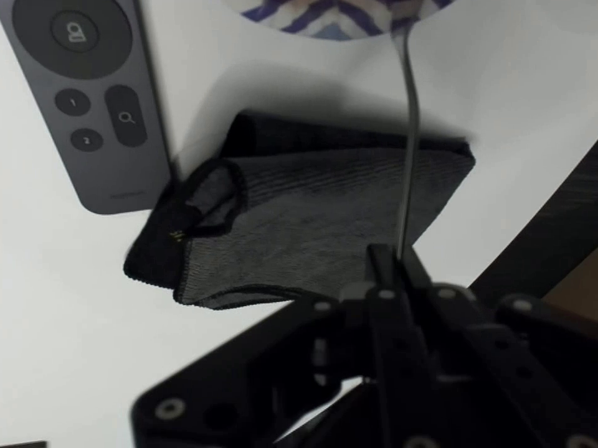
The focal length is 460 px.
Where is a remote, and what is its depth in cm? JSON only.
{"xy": [109, 142], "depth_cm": 20.7}
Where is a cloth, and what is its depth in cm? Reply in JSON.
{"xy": [302, 218], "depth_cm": 26.9}
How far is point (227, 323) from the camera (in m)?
0.366
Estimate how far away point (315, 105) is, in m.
0.226
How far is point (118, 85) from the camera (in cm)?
18.7
